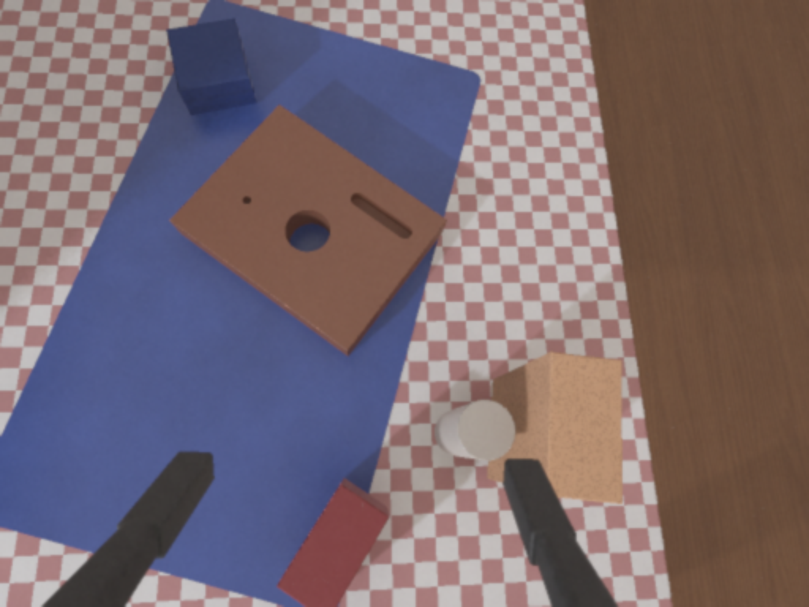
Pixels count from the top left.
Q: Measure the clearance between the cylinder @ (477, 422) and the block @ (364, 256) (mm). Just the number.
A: 71
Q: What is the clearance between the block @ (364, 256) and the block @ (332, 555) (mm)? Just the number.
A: 75
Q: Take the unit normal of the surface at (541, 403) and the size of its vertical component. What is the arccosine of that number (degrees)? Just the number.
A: 90
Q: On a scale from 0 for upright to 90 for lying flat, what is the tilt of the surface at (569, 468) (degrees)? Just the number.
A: 90
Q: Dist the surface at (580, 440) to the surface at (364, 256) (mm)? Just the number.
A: 173
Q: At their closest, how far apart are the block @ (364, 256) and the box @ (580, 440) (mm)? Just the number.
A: 86
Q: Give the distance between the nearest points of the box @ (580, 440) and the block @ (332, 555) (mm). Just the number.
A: 65
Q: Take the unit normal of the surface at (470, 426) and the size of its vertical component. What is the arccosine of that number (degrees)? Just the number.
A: 0
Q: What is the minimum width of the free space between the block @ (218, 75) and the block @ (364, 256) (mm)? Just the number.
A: 25
